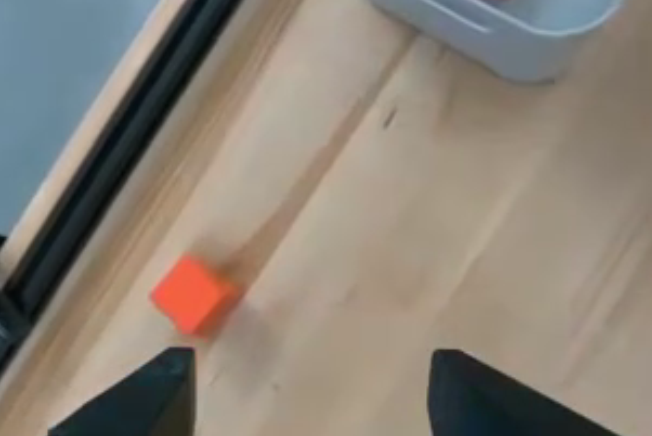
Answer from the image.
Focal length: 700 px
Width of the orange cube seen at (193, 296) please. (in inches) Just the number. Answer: 1.4
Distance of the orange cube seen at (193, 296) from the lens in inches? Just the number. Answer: 14.0
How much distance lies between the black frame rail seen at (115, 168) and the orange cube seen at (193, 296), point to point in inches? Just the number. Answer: 3.6
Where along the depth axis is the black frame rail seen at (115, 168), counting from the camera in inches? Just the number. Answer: 15.5
